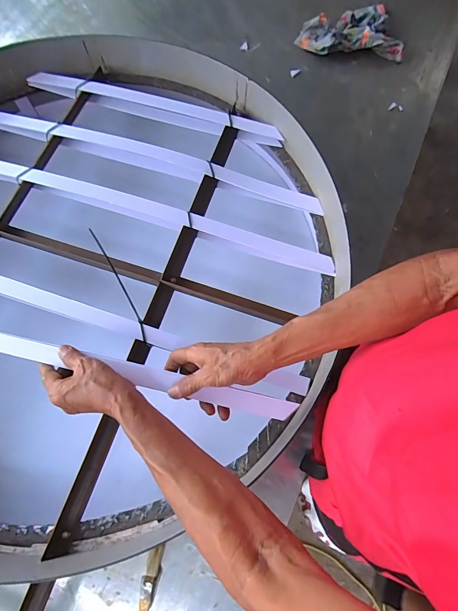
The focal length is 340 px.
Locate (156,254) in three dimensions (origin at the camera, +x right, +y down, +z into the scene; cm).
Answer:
(-14.5, -10.3, 67.0)

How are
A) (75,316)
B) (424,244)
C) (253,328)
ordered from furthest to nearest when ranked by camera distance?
(424,244) > (253,328) > (75,316)

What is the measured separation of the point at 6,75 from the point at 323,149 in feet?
2.27

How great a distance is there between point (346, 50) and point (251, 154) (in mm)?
419

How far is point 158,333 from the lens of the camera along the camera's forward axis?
536 mm

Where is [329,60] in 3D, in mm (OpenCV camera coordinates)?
(260, -635, 871)

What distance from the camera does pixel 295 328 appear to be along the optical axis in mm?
409

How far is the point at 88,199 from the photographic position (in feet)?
2.00

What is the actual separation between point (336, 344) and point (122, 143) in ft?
1.73

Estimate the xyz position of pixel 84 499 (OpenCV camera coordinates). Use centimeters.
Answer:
(-21.5, 28.7, 49.8)

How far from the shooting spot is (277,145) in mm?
675

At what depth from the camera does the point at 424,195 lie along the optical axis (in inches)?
63.36

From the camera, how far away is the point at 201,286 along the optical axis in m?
0.58

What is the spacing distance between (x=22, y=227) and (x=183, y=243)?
0.41 metres

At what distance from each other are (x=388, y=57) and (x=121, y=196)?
0.81m

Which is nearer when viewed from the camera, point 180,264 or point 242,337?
point 180,264

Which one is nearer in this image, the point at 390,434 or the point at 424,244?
the point at 390,434

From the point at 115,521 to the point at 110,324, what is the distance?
0.28 m

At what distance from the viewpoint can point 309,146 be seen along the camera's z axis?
0.61 metres

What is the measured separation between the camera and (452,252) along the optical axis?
364mm

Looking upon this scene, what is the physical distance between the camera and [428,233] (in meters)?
1.62

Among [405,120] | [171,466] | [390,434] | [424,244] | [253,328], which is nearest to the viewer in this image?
[390,434]

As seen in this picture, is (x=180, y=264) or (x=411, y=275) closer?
(x=411, y=275)
